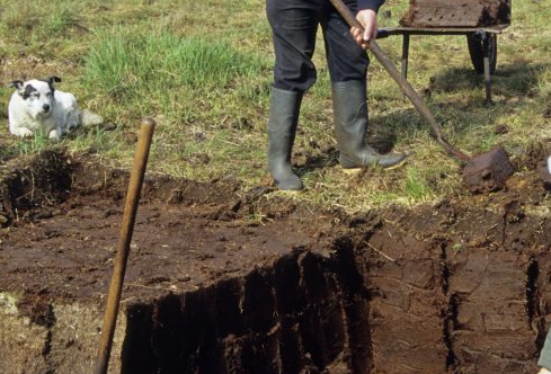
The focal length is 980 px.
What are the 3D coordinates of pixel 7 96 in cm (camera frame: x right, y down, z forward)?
(-201, -69, 773)

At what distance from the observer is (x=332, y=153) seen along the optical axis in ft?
21.4

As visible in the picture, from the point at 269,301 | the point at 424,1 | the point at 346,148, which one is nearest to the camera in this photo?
the point at 269,301

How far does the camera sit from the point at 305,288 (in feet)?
17.7

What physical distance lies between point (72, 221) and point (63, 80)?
2.77 m

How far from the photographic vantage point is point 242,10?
38.0 ft

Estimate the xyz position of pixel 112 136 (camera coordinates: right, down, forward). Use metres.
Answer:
(-1.09, -0.34, 6.81)

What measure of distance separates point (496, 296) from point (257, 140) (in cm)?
213

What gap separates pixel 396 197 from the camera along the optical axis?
5.76m

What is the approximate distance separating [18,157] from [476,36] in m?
3.77

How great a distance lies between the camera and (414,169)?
5931mm

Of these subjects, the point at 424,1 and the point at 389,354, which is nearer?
the point at 389,354

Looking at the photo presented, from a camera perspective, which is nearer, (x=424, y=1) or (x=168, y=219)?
(x=168, y=219)

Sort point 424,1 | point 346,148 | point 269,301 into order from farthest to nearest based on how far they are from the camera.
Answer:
point 424,1
point 346,148
point 269,301

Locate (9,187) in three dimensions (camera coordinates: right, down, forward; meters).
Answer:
(-1.55, 0.00, 6.03)

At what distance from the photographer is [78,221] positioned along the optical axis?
5.93 m

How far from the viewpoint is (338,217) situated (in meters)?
5.67

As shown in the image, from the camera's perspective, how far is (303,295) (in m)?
5.40

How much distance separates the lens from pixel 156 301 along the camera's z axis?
4.78 meters

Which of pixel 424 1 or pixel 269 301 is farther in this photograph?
pixel 424 1

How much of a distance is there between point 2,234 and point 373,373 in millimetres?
2235

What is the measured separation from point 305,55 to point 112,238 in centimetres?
151

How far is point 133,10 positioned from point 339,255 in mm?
7123
